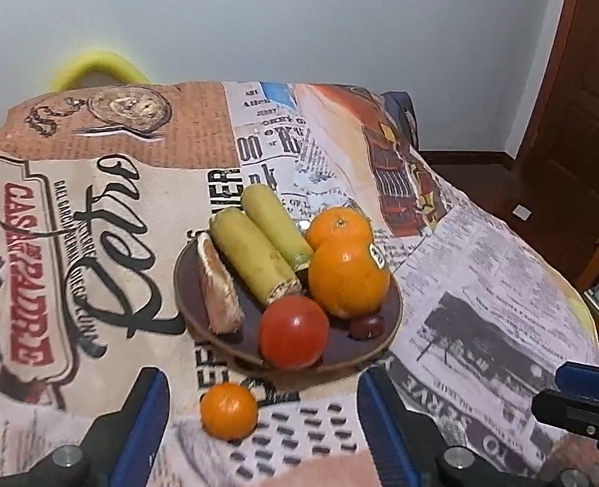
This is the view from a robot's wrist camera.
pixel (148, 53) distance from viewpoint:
1197 millimetres.
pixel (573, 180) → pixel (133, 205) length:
2136 millimetres.
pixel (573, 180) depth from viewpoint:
1796 millimetres.
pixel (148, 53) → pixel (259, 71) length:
402 millimetres.
